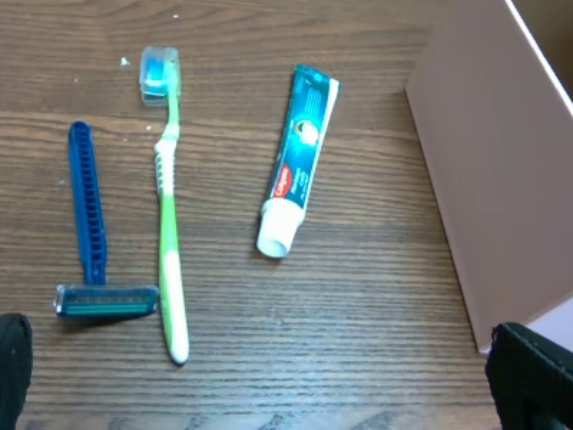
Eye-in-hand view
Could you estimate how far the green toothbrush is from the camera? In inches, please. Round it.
11
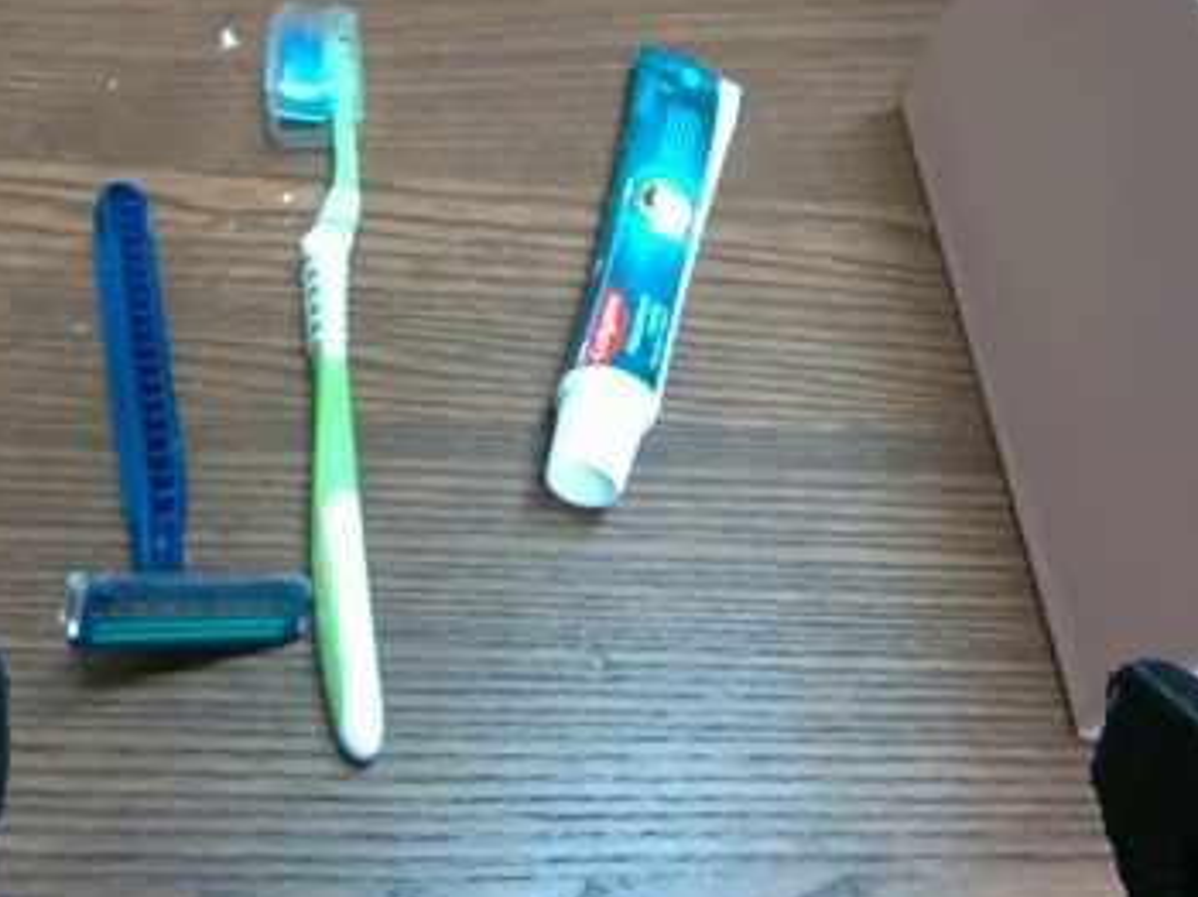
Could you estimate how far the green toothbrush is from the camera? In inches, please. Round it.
11
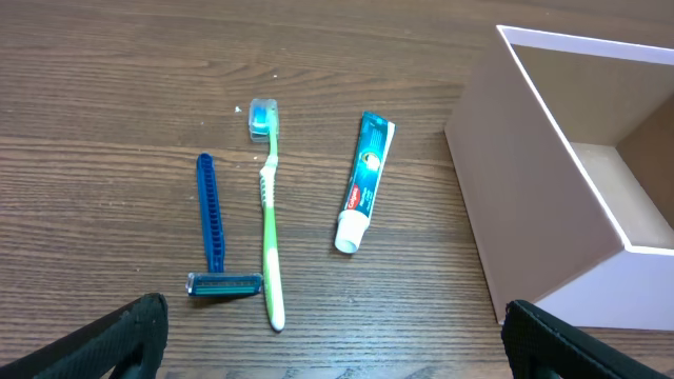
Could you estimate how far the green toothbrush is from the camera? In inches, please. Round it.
11
